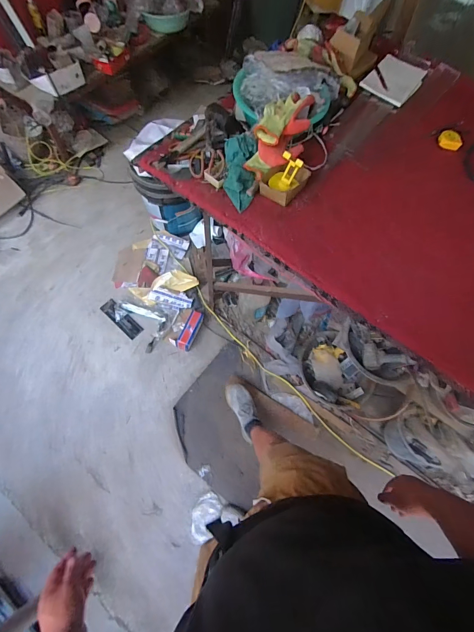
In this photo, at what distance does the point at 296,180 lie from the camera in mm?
991

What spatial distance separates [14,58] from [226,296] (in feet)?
6.013

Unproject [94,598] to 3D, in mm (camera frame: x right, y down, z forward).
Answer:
(-567, 1125, 1269)

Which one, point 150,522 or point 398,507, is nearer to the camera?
point 398,507

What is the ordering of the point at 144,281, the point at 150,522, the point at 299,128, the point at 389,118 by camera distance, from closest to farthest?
the point at 299,128, the point at 389,118, the point at 150,522, the point at 144,281

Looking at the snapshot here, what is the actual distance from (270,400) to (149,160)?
1.152 meters

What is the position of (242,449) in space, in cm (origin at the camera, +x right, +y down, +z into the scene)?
(2.6, 61.8, 147.6)

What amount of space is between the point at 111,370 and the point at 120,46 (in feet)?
6.989

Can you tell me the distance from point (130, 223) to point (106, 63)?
1004 millimetres

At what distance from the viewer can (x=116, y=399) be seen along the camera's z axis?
1537mm

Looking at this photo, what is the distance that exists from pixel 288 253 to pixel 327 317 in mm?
823

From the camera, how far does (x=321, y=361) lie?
1.482 meters

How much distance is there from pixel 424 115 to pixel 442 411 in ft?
3.867

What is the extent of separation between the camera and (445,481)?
4.935ft

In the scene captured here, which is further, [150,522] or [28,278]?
[28,278]

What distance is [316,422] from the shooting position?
1.521 metres

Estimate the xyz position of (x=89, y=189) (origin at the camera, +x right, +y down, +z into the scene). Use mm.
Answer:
(-934, -801, 2008)

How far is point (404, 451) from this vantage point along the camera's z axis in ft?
4.430

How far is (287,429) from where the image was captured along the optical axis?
1.508 metres

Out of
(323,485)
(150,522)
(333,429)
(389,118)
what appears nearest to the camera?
(323,485)

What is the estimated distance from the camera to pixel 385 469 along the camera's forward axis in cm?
147.6

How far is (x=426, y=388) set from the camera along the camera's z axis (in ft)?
4.426
